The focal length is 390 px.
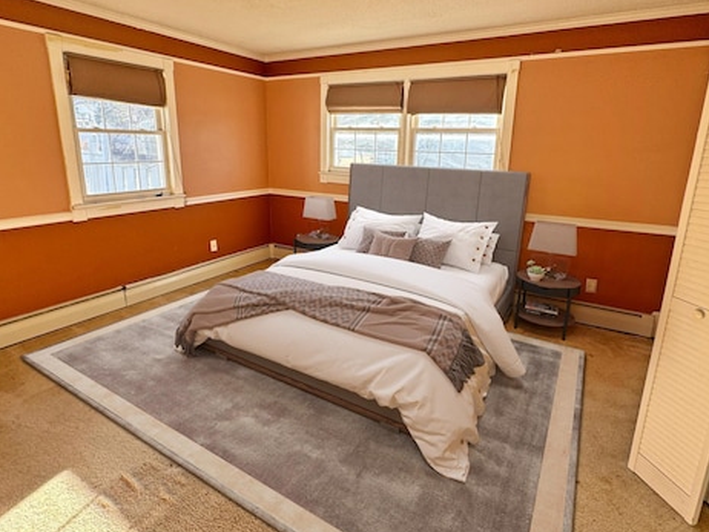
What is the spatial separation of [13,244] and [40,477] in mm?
1890

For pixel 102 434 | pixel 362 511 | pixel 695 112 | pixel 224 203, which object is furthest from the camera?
pixel 224 203

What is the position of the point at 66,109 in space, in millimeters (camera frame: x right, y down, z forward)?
(-2233, -1231, 2981)

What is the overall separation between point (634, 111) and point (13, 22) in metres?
4.60

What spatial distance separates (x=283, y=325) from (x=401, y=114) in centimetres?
261

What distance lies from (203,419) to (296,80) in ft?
12.3

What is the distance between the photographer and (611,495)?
1.82 m

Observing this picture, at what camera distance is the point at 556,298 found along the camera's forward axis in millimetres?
3500

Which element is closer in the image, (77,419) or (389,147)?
(77,419)

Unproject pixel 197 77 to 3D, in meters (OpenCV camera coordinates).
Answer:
(-1.62, -1.96, 3.88)

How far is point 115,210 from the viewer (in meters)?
3.48

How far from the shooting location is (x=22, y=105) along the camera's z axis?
109 inches

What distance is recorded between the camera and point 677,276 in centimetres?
172

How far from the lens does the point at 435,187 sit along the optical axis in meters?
3.66

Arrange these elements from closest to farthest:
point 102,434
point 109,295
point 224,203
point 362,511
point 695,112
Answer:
point 362,511, point 102,434, point 695,112, point 109,295, point 224,203

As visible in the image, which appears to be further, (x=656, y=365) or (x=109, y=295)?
(x=109, y=295)

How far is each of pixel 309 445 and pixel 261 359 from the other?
0.74m

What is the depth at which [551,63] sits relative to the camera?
3.05 meters

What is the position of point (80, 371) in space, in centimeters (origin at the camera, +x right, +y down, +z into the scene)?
(-180, 68, 268)

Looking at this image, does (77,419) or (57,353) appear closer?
(77,419)

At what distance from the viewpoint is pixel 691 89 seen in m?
2.65

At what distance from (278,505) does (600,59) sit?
3.69m

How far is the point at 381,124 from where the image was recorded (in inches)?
160
